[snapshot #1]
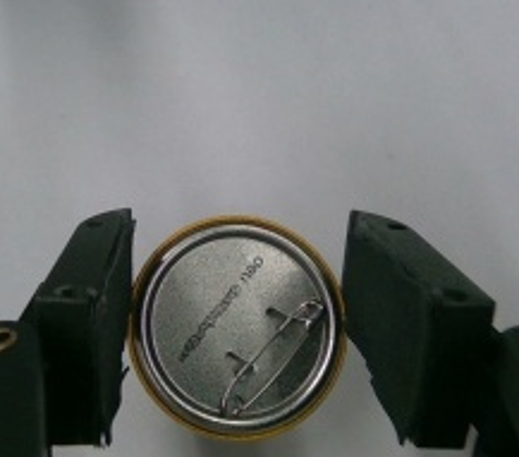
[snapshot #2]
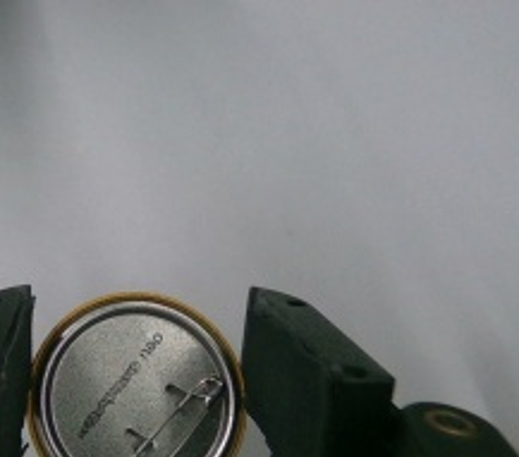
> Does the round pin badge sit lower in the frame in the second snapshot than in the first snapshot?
yes
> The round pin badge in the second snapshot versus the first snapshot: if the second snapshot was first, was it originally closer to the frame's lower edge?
yes
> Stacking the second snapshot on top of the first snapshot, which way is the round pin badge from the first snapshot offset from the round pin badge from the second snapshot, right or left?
right
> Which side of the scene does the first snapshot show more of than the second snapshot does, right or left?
left
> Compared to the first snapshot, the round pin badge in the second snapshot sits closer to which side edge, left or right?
left
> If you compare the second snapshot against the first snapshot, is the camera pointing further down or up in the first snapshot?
down
